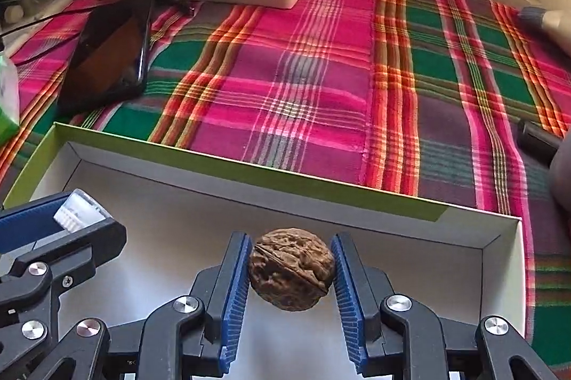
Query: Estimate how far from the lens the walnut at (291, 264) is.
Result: 101 mm.
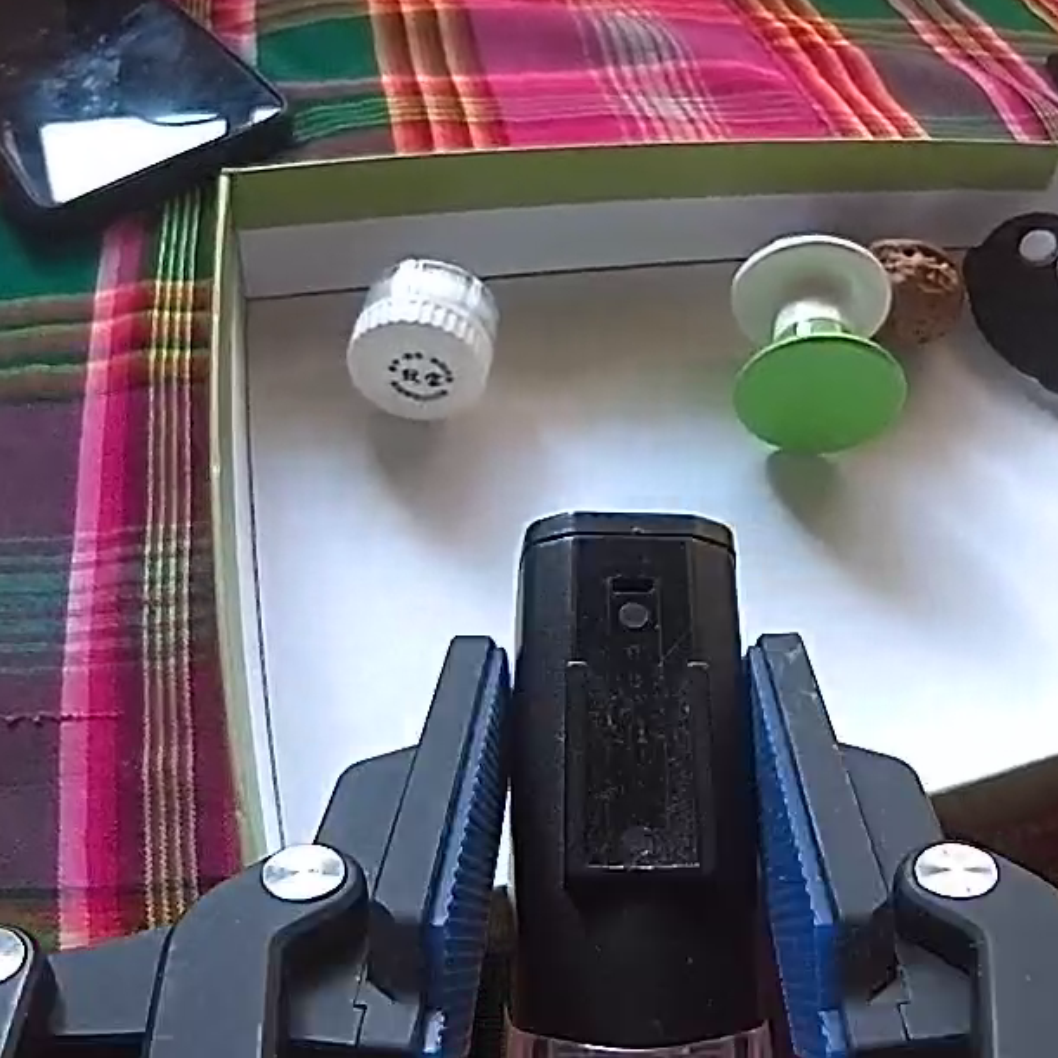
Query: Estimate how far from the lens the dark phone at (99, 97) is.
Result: 256 mm.
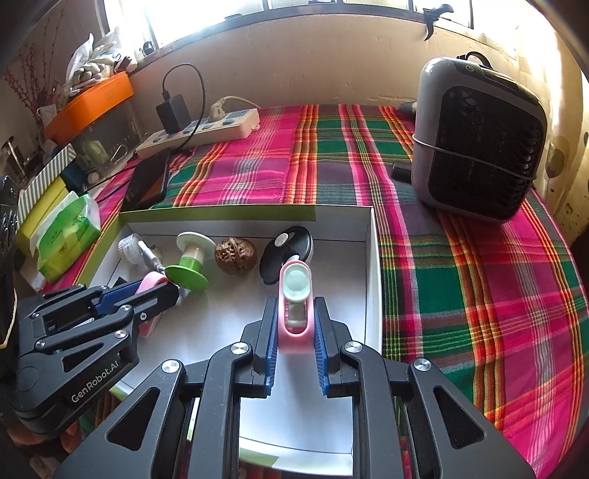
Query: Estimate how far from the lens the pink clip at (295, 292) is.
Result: 115 mm.
